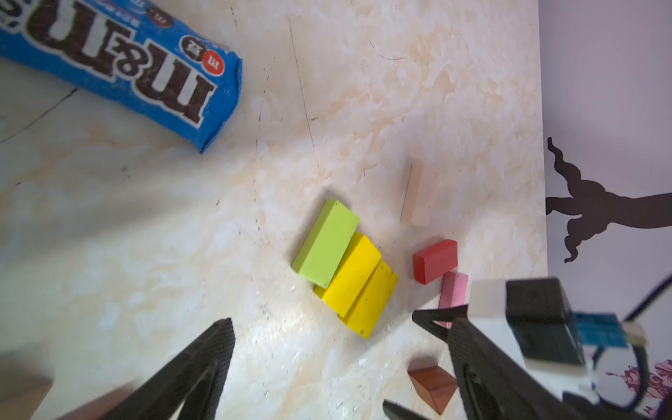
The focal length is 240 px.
The gap between the jaw tips and the blue packet at column 117, row 47 is about 16 cm.
With respect to the fingers, the tan block at column 423, row 181 is located on the right.
Laterally, the red block at column 435, row 260 lies away from the gripper tips by 11 cm right.
